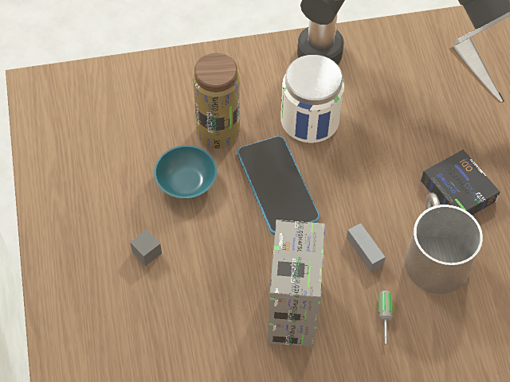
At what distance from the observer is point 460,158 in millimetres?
1430

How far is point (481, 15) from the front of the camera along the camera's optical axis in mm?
1371

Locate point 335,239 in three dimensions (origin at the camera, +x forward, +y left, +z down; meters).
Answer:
(1.393, -0.111, 0.066)

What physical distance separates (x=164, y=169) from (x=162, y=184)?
0.027m

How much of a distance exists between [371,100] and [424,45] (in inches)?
5.43

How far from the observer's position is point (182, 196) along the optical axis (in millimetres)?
1395

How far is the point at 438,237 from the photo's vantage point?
139.1cm

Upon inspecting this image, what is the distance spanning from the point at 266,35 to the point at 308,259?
0.498 metres

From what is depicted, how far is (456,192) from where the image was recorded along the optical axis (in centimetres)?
140.1

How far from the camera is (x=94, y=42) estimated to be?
2.785 metres

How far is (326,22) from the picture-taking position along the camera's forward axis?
1447 millimetres

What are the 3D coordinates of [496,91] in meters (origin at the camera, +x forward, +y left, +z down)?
(1.391, -0.332, -0.136)

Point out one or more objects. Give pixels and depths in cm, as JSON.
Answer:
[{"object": "bowl", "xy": [185, 171], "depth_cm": 144.3}]

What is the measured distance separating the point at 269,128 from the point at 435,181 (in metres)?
0.255

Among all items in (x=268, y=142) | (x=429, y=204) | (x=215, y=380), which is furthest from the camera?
(x=268, y=142)

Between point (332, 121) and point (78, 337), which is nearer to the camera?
point (78, 337)

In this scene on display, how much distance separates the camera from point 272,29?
2816mm

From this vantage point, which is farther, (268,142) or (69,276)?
(268,142)
